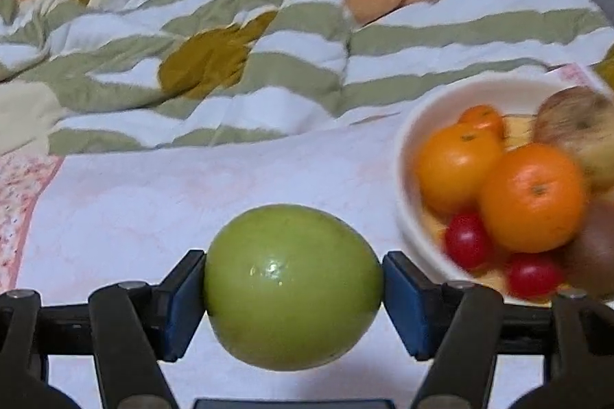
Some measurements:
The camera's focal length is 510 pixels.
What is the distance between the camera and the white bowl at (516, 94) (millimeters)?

approx. 360 millimeters

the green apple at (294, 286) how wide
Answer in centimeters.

approx. 4.6 centimeters

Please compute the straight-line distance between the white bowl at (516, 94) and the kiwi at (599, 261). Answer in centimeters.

approx. 15.8 centimeters

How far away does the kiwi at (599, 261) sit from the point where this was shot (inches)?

approx. 9.4 inches

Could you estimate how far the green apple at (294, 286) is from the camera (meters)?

approx. 0.119 meters

